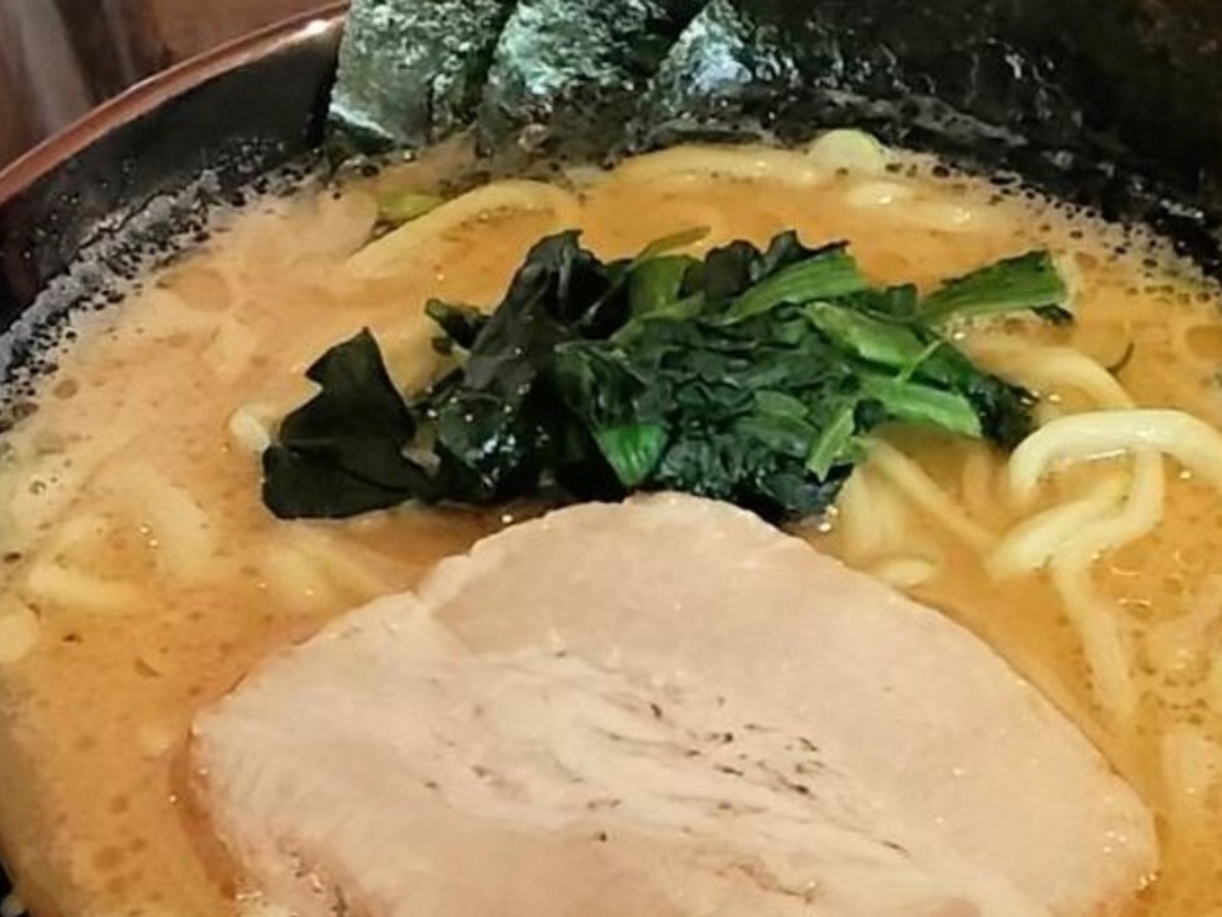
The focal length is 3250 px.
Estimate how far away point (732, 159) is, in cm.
47.8
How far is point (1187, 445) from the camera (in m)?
0.43
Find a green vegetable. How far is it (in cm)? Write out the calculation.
Location: (657, 386)
Endpoints: (268, 452), (1062, 314)
Apparent span = sqrt((1062 - 268)**2 + (452 - 314)**2) = 806 px
Physical span ~ 10.7 cm
Depth = focal length * physical span / apparent span = 3250 * 10.7 / 806 = 43.1 cm
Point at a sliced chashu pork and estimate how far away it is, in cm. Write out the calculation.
Location: (677, 825)
Endpoints: (195, 728), (1115, 905)
Apparent span = sqrt((1115 - 195)**2 + (905 - 728)**2) = 937 px
Physical span ~ 11.3 cm
Depth = focal length * physical span / apparent span = 3250 * 11.3 / 937 = 39.2 cm
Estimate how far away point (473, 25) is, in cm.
47.6
